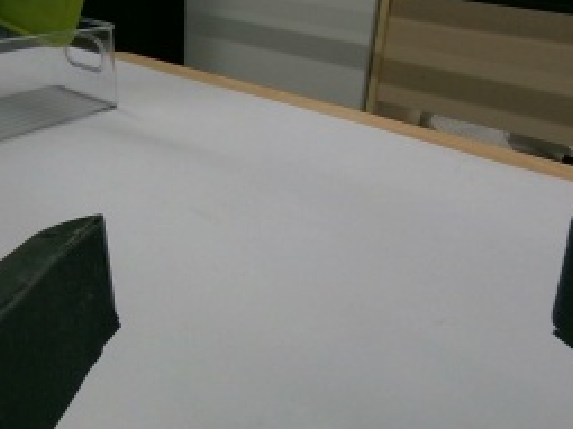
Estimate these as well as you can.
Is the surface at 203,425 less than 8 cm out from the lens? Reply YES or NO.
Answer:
NO
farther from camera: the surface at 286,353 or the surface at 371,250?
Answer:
surface at 371,250
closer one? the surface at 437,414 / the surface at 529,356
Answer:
surface at 437,414
